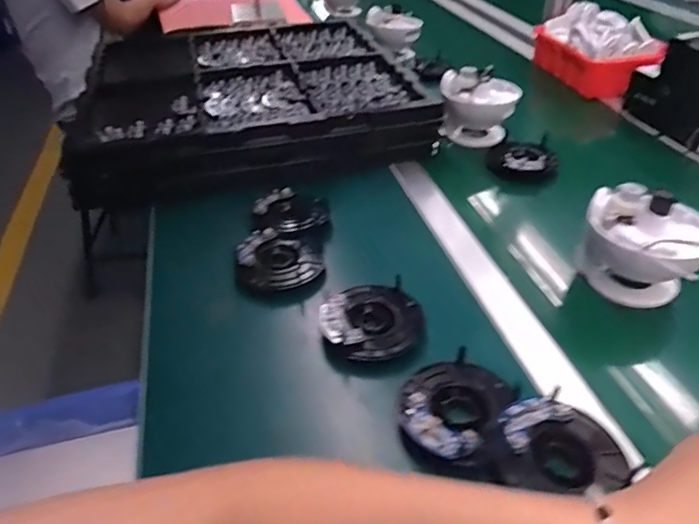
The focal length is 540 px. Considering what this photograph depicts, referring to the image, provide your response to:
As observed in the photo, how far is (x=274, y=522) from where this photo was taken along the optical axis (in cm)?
27.1

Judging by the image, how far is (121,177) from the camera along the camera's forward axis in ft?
2.418

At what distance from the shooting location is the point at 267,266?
0.610 metres

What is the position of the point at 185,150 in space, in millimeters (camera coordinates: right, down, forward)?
(-223, -152, 726)

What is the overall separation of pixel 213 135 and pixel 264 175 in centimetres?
8.7

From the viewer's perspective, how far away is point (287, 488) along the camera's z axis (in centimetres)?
28.4

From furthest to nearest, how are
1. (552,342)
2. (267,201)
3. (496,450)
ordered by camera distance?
(552,342)
(267,201)
(496,450)

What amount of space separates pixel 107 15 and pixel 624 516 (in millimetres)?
1222

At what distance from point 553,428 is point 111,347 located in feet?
5.595

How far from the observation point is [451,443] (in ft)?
1.349

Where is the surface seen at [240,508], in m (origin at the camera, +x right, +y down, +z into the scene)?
(-0.055, 0.125, 0.273)

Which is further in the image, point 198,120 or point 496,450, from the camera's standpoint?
point 198,120

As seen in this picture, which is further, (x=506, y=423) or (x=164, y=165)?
(x=164, y=165)

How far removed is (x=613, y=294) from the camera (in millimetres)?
604

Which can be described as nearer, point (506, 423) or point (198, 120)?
point (506, 423)

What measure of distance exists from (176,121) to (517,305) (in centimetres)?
58.8

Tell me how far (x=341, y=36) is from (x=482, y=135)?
0.389 metres

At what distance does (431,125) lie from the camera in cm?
79.4

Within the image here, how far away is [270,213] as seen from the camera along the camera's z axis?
26.86 inches

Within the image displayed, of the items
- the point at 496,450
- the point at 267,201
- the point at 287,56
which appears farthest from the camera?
the point at 287,56

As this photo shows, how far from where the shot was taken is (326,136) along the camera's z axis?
0.749m

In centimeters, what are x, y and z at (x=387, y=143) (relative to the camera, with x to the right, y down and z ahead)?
(5.5, -17.3, 78.0)

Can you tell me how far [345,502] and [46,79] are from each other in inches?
69.91
